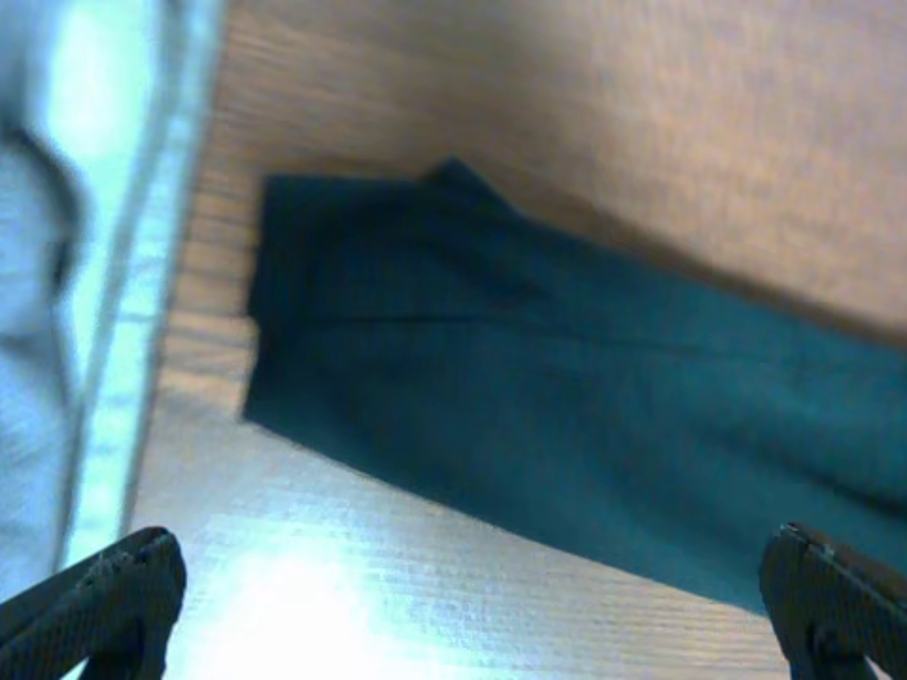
Need to know: does aligning with the black fabric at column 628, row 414 require a leftward move of the jaws? -> No.
What forward advance puts the fingertips level with the black fabric? -> Approximately 12.5 centimetres.
